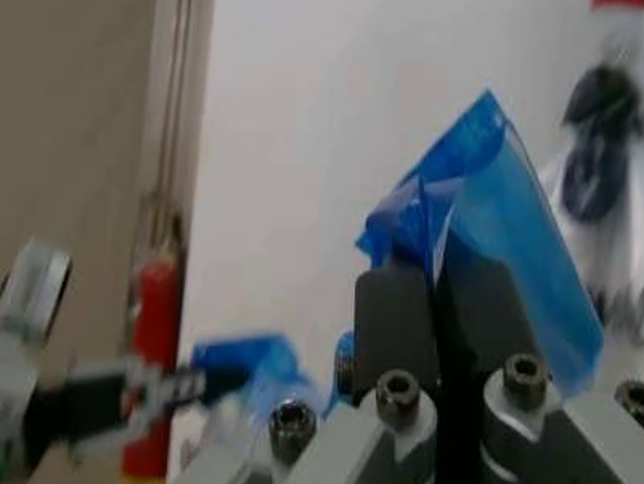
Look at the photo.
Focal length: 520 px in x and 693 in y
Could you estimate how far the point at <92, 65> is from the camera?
Roughly 87.5in.
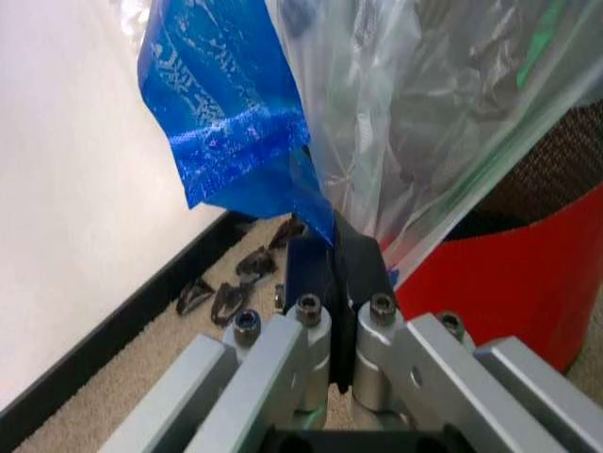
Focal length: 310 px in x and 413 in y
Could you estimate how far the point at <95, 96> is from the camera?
Roughly 15.4in.
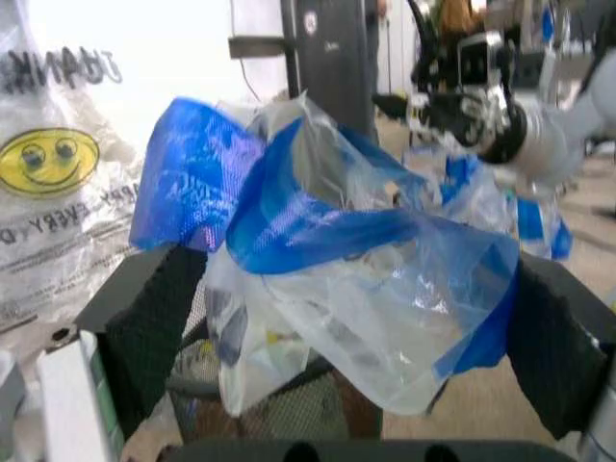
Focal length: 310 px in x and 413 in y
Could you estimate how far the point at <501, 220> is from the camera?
Roughly 26.3in.
